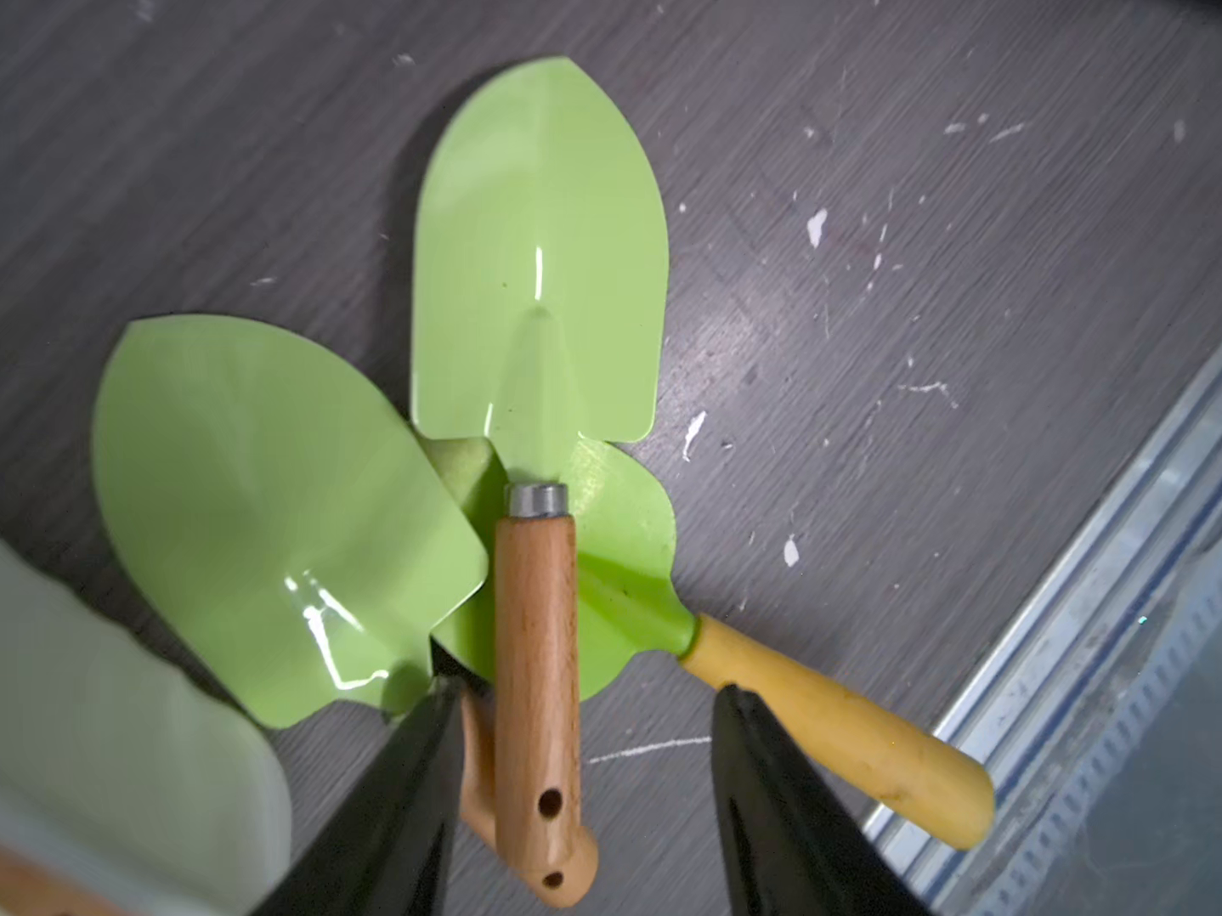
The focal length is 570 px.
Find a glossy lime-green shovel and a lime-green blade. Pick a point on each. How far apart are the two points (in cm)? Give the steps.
Glossy lime-green shovel: at (542, 252), depth ≈ 14.6 cm
Lime-green blade: at (293, 539), depth ≈ 13.7 cm
Offset across the image ≈ 9.0 cm
Depth offset = 14.6 - 13.7 = 0.9 cm
Total distance = √(offset across the image² + depth offset²) = √(9.0² + 0.9²) = 9.0 cm
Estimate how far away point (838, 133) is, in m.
0.182
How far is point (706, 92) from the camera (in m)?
0.165
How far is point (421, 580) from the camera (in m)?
0.143
